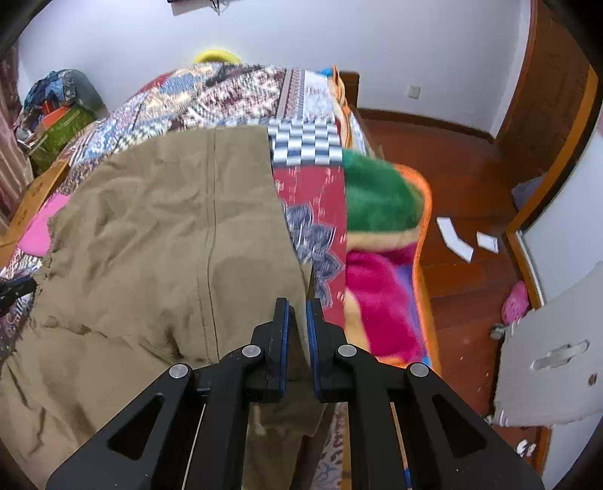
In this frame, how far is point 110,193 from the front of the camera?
0.18m

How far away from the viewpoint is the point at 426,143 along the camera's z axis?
1.19m

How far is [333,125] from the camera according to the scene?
27.4cm

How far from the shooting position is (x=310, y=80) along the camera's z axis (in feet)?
1.18

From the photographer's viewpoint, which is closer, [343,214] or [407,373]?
[407,373]

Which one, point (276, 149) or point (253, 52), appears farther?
point (253, 52)

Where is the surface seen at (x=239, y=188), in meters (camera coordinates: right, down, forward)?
(-0.051, -0.056, 0.205)

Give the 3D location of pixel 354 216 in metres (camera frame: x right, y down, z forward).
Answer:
(0.055, -0.030, 0.208)

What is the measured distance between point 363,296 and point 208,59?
1478mm

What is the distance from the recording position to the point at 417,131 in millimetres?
1263

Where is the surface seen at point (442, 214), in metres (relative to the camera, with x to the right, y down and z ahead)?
(0.665, -0.161, 0.888)

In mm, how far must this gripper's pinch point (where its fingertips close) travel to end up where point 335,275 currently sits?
70

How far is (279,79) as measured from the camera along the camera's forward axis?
0.35 metres

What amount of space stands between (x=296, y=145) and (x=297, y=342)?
21.6 cm

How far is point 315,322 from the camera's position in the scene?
0.10 meters

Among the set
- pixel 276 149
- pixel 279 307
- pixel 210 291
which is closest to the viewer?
pixel 279 307

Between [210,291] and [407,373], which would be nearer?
[407,373]

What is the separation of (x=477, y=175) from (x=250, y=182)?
57.94 inches

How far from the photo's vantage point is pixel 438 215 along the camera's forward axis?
0.89 m

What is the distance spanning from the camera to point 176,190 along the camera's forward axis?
0.20m

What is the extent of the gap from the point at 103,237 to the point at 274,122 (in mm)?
247

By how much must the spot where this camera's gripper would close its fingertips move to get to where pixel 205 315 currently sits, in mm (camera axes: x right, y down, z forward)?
(-51, 0, -10)

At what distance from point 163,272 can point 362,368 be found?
13.6cm

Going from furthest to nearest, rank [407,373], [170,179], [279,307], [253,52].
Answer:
[253,52], [170,179], [279,307], [407,373]

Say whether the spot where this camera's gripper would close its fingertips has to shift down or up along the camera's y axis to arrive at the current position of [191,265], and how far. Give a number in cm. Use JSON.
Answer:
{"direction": "up", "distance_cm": 2.6}

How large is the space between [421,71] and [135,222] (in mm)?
1699

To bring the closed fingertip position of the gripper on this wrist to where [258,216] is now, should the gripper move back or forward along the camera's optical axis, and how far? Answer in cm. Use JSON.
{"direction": "forward", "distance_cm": 4.8}
